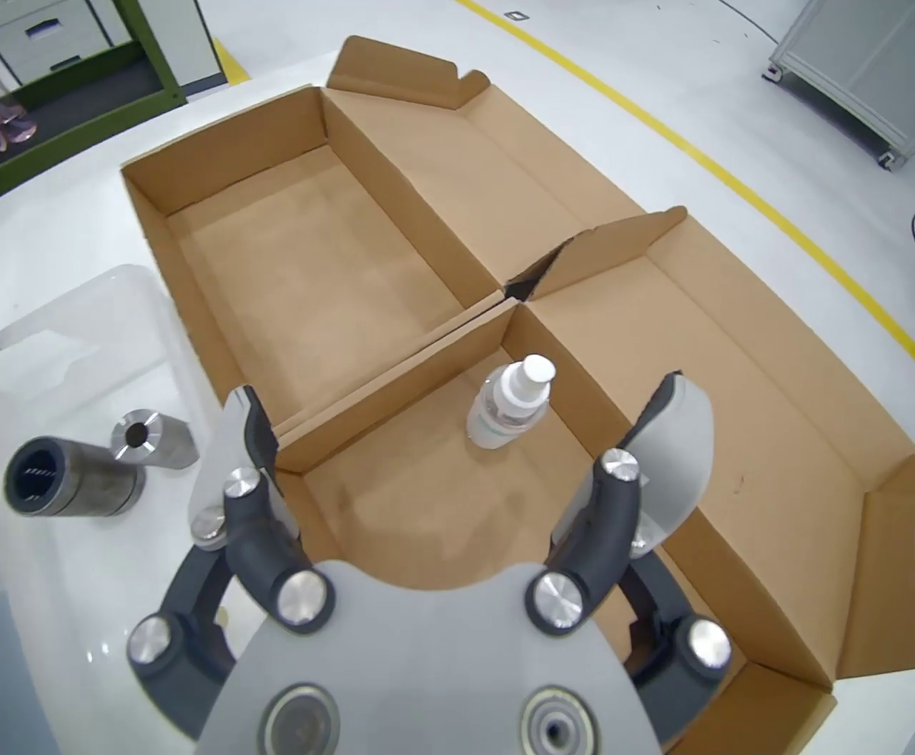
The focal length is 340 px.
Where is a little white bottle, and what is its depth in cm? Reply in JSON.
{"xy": [512, 400], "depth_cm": 17.9}
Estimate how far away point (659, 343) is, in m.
0.281
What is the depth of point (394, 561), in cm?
25.0
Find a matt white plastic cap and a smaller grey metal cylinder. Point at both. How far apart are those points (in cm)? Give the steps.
Matt white plastic cap: at (535, 373), depth: about 15.8 cm
Smaller grey metal cylinder: at (144, 436), depth: about 23.8 cm
Offset across the image: about 25.9 cm
Depth offset = 23.8 - 15.8 = 8.0 cm
Straight-line distance = sqrt(offset across the image^2 + depth offset^2) = sqrt(25.9^2 + 8.0^2) = 27.1 cm
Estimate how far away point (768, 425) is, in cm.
27.4
